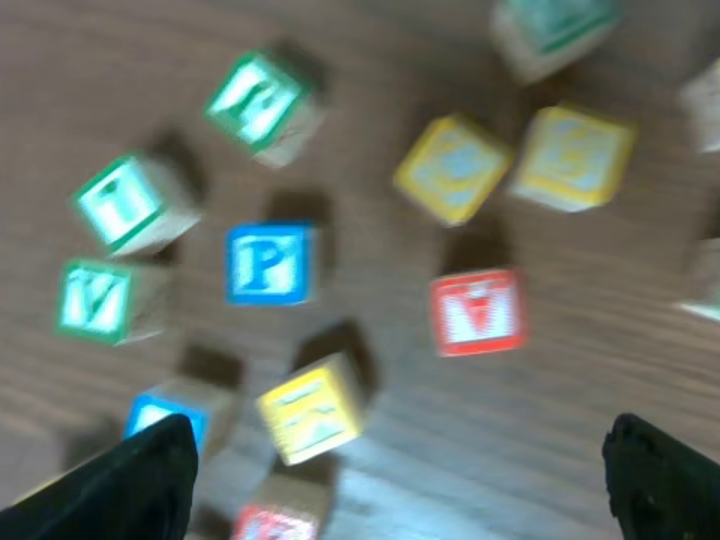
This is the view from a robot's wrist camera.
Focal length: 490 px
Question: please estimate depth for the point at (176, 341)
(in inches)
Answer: Looking through the camera, the point at (176, 341) is about 9 in away.

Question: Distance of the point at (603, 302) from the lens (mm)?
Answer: From where the picture was taken, the point at (603, 302) is about 199 mm away.

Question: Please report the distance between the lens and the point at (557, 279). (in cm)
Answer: The point at (557, 279) has a depth from the camera of 20 cm.

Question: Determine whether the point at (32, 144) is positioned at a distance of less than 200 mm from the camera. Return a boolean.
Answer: false

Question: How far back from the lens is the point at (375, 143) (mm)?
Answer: Relative to the camera, the point at (375, 143) sits at a depth of 214 mm.

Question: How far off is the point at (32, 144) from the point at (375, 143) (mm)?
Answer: A straight line from the point at (375, 143) to the point at (32, 144) would be 164 mm long.

